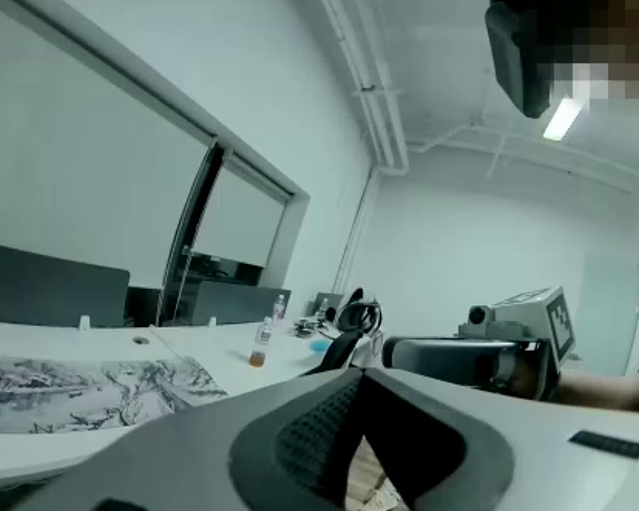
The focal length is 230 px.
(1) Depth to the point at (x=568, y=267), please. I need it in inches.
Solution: 72.8 inches or so.
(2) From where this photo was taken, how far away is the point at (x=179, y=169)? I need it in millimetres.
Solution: The depth is 1076 millimetres.
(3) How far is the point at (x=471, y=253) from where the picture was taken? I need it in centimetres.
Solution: 240.4 centimetres, roughly.
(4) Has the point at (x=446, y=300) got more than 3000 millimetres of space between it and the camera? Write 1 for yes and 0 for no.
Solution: 0
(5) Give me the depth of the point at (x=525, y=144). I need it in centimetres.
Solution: 215.8 centimetres from the camera.
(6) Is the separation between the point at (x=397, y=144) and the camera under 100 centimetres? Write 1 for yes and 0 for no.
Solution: 0
